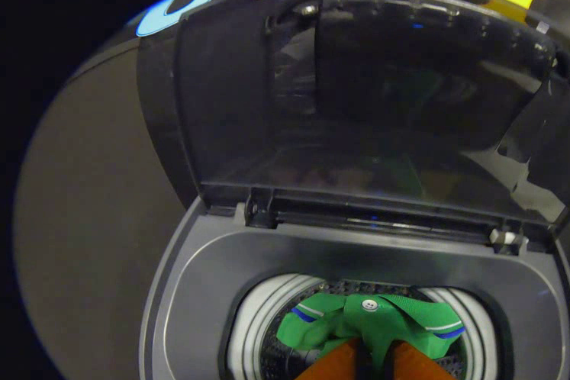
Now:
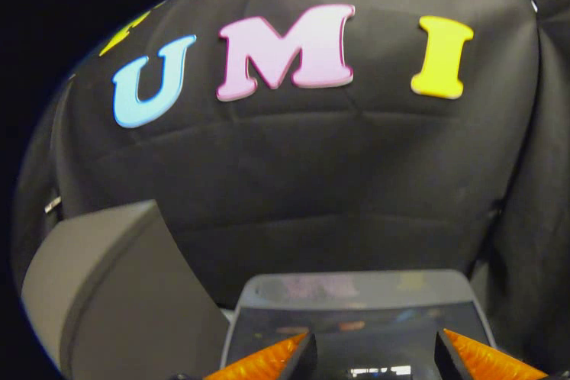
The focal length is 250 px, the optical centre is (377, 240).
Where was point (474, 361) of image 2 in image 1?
on the gripper
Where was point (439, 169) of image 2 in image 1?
hidden
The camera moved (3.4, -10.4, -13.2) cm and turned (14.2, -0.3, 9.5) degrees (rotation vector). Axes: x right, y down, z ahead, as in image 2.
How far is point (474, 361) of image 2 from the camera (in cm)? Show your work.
In image 1: it moves with the camera, so can't triangulate
Depth ≈ 10.6 cm
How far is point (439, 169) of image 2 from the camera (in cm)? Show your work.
In image 1: hidden, so can't triangulate
Depth ≈ 70.4 cm
